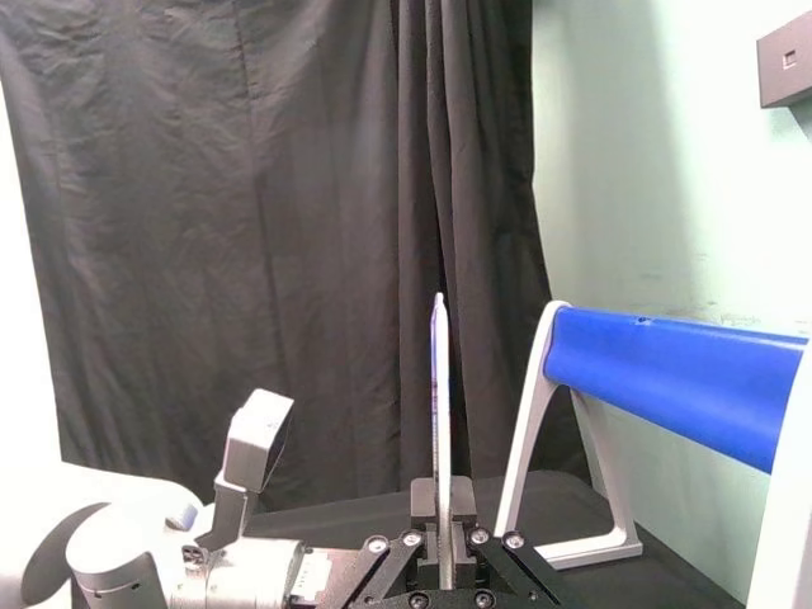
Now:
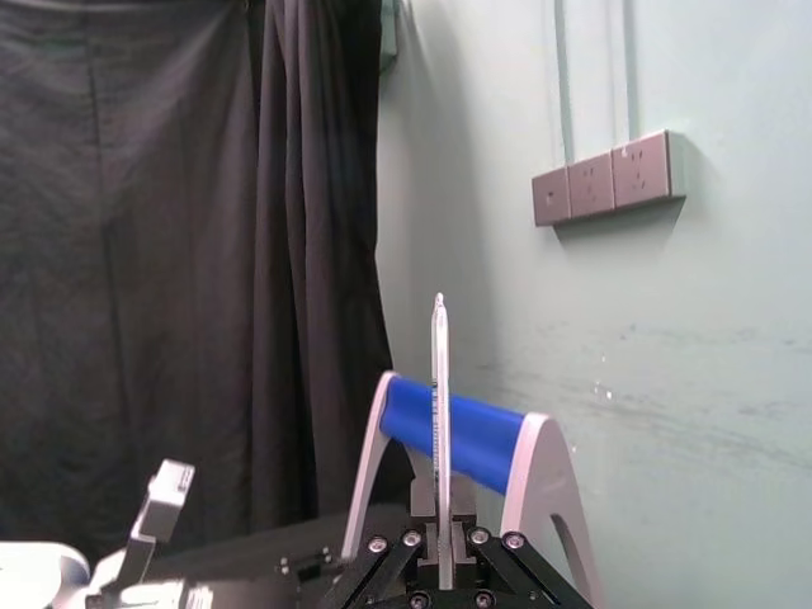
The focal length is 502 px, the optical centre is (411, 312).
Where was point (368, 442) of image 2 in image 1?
[528, 392]
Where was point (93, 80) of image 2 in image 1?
[240, 32]
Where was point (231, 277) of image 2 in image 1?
[375, 221]
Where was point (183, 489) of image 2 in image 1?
[273, 427]
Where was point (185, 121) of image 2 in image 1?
[325, 60]
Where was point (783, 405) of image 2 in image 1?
out of view
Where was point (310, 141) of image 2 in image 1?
[453, 53]
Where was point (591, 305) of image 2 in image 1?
out of view
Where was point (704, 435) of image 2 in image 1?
out of view
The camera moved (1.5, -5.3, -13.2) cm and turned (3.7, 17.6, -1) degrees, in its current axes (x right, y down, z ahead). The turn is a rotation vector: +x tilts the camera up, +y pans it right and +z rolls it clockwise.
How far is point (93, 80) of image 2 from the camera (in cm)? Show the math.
In image 1: (240, 32)
Lens distortion: small
With the camera's turn undone = (240, 32) rotated by (-3.7, -17.6, 1) degrees = (58, 26)
Disparity in y = 26 - 80 = -54 px
Pixels from centre = 26 - 312 = -286 px
Depth = (focal length · move down - pixels from centre · move ahead) / disparity = (502 · (-5.3) - (-286) · (-13.2)) / (-54) = (-2660.6 - 3775.2) / (-54) = -6435.8 / (-54) = 119.2 cm
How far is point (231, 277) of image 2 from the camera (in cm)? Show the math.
In image 1: (375, 221)
Lens distortion: small
With the camera's turn undone = (375, 221) rotated by (-3.7, -17.6, 1) degrees = (214, 247)
Disparity in y = 247 - 277 = -30 px
Pixels from centre = 247 - 312 = -65 px
Depth = (focal length · move down - pixels from centre · move ahead) / disparity = (502 · (-5.3) - (-65) · (-13.2)) / (-30) = (-2660.6 - 858) / (-30) = -3518.6 / (-30) = 117.3 cm
